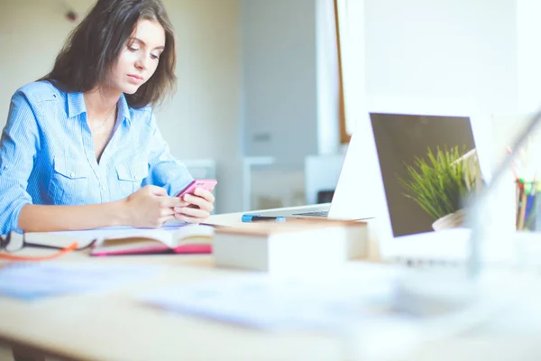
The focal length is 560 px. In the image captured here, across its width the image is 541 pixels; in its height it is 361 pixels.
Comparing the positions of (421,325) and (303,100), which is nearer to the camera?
(421,325)

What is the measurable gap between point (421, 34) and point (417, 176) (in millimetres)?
1939

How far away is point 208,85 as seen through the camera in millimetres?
4133

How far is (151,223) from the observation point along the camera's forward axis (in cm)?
116

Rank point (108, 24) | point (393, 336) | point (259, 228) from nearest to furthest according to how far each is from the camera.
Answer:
point (393, 336), point (259, 228), point (108, 24)

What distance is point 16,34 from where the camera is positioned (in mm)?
3150

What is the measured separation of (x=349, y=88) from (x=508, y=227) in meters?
2.26

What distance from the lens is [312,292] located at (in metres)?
0.55

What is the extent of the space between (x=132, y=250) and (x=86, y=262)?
85 mm

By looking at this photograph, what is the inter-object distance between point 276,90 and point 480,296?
11.6 feet

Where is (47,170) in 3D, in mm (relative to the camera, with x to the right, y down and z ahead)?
(-594, -28, 1493)

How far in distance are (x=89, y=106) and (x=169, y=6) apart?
2.47m

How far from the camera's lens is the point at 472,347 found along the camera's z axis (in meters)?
0.41

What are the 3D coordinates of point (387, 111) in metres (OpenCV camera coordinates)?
(0.18, -0.11, 0.88)

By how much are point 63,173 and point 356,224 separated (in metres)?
0.96

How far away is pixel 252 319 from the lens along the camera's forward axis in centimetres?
45

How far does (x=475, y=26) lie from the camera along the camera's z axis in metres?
2.37

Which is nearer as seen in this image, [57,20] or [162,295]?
[162,295]

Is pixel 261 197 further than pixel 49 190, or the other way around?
pixel 261 197

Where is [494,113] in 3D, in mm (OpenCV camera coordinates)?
(439, -132, 1098)

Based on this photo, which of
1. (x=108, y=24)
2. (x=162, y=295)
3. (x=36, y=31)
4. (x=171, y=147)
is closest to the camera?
(x=162, y=295)

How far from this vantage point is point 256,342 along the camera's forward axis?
1.36 feet

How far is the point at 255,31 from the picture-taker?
4.12 metres
